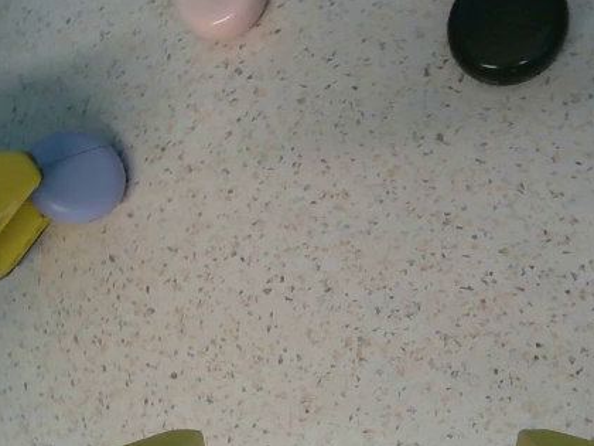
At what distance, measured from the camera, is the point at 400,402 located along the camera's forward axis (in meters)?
0.244

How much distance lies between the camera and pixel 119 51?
326 millimetres

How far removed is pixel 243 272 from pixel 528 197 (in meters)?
0.141

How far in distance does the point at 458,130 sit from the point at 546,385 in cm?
11.6

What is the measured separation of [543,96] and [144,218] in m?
0.210

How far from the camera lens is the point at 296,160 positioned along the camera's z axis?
27.6 centimetres

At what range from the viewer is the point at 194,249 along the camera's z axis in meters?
0.295

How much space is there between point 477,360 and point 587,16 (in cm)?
15.4

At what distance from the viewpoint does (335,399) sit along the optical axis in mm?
257

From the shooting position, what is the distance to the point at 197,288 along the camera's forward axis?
29.3 cm

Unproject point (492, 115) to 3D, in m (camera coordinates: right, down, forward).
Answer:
(0.086, -0.047, 0.238)

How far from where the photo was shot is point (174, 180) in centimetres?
30.4

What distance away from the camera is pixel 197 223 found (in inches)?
11.65

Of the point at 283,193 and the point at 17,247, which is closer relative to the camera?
the point at 283,193

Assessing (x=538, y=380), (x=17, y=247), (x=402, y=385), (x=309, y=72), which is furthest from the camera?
(x=17, y=247)

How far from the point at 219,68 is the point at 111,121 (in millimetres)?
73

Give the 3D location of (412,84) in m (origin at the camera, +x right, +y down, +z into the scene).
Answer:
(0.053, -0.064, 0.255)

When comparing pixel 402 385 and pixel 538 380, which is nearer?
pixel 538 380

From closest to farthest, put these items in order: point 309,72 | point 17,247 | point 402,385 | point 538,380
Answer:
point 538,380
point 402,385
point 309,72
point 17,247

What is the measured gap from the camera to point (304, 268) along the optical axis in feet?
0.883

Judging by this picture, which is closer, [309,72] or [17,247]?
[309,72]

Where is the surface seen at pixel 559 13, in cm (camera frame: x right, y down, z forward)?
(10.4, -8.3, 21.4)

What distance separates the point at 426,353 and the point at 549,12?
0.151m
